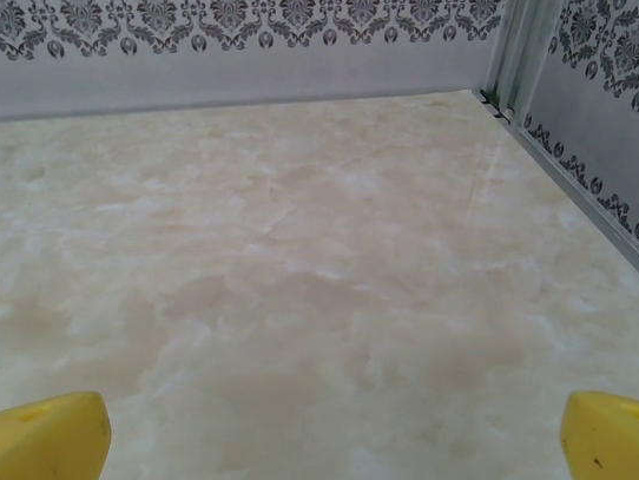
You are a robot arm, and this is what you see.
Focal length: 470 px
> How much further from the lens than the point at [259, 418] is the point at [199, 290]?
5.1 centimeters
> How far is the point at [468, 402] from where the picture was taken?
20.4 centimeters
> Tell me how far into the scene the point at [545, 328] sits, measured from the camera.
23.5 centimeters
> What depth would a depth sensor at the camera report for the point at [193, 160]?
33.6 centimeters
> Where along the depth axis is the point at [234, 0], counting from the camera?
37.7 centimeters
> What's the camera's distance to the point at [570, 59]?
39.3 centimeters
> In three-dimensional space, how far apart are the point at [199, 290] and the point at [234, 0]?
25.7 centimeters
